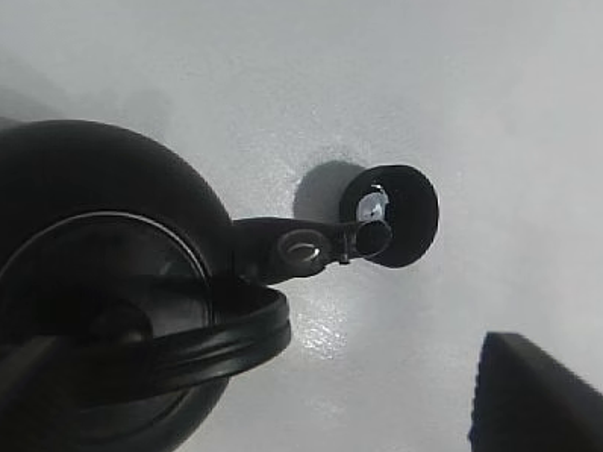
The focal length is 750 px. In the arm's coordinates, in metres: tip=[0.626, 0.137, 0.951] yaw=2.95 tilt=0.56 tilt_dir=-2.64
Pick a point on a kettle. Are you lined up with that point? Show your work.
Kettle: at (49, 302)
Where the gripper would land: (97, 293)
Gap right in the image ≈ -0.014 m
Gap up in the image ≈ -0.003 m
Image right, in the arm's axes = (cos(yaw), sin(yaw)) = (cos(2.95), sin(2.95)) = (-0.982, 0.190)
Image up, in the arm's axes = (-sin(yaw), cos(yaw)) = (-0.190, -0.982)
Move = gap right × image right + gap up × image up = -0.014 × (-0.982, 0.190) + (-0.003) × (-0.190, -0.982) = (0.014, 0.000) m
New position = tip + move = (0.626, 0.137) + (0.014, 0.000) = (0.640, 0.137) m
Length of the move = √(0.014² + 0.000²) = 0.014 m
Lined up (within 0.02 m)? 0.014 < 0.02, so yes
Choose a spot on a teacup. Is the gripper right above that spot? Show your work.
Teacup: at (396, 216)
Where the gripper would land: (97, 293)
Gap right in the image ≈ 0.163 m
Gap up in the image ≈ 0.019 m
Image right, in the arm's axes = (cos(yaw), sin(yaw)) = (cos(2.95), sin(2.95)) = (-0.982, 0.190)
Image up, in the arm's axes = (-sin(yaw), cos(yaw)) = (-0.190, -0.982)
Move = gap right × image right + gap up × image up = 0.163 × (-0.982, 0.190) + 0.019 × (-0.190, -0.982) = (-0.164, 0.012) m
New position = tip + move = (0.626, 0.137) + (-0.164, 0.012) = (0.462, 0.149) m
Length of the move = √((-0.164)² + 0.012²) = 0.164 m
Lined up (within 0.02 m)? 0.164 ≥ 0.02, so no
